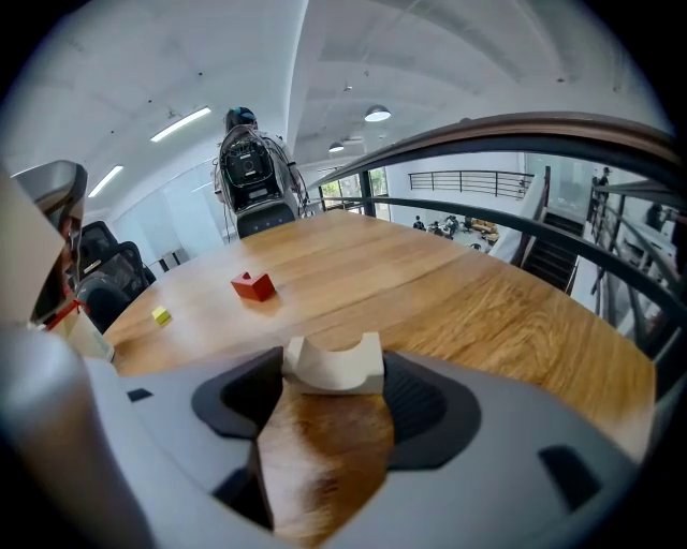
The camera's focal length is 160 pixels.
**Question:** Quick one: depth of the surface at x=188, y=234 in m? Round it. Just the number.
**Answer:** 3.2

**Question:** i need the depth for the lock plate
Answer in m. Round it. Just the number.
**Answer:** Not in the image

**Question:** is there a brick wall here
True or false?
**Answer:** False

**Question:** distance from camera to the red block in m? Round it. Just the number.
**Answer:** 0.2

